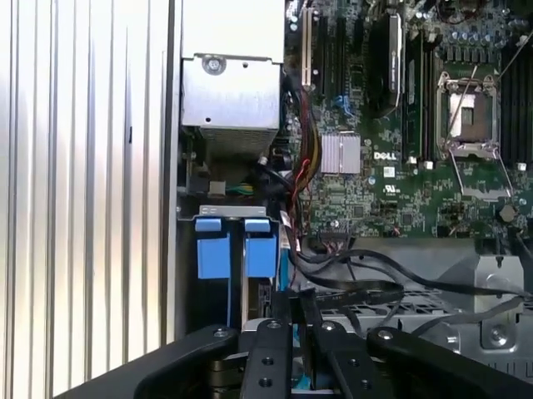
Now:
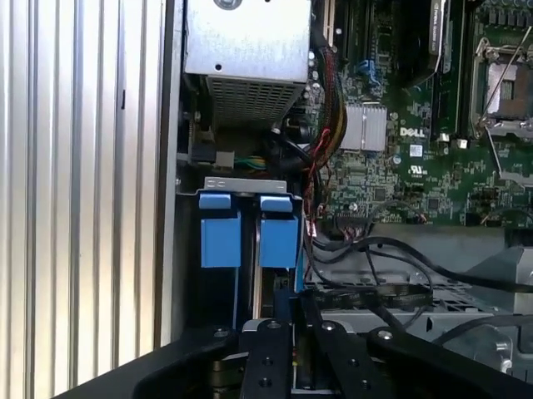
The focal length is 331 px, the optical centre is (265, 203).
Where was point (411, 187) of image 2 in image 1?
[386, 204]
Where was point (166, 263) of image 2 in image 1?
[170, 275]
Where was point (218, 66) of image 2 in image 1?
[208, 119]
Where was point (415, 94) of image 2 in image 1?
[385, 123]
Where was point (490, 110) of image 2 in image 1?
[453, 134]
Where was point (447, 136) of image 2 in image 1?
[415, 159]
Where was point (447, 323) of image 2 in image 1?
[415, 324]
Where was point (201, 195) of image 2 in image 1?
[197, 220]
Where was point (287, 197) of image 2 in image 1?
[267, 220]
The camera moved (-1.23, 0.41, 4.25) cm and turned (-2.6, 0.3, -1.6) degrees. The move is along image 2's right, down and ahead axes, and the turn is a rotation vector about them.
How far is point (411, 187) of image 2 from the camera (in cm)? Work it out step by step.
Same point in image 1: (386, 204)
Lens distortion: small
Without the rotation = (386, 204) rotated by (2.6, -0.3, 1.6) degrees = (384, 192)
Disparity in x = 384 - 411 = -27 px
Pixels from centre = 384 - 265 = 119 px
Depth = (focal length * move right - pixels from centre * move ahead) / disparity = (331 * (-1.23) - 119 * 4.25) / (-27) = (-407.13 - 505.75) / (-27) = -912.88 / (-27) = 33.8 cm
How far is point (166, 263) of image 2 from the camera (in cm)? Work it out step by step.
Same point in image 1: (170, 275)
Lens distortion: small
Without the rotation = (170, 275) rotated by (2.6, -0.3, 1.6) degrees = (167, 257)
Disparity in y = 257 - 263 = -6 px, too small to triangulate
Depth ≈ 16.0 cm
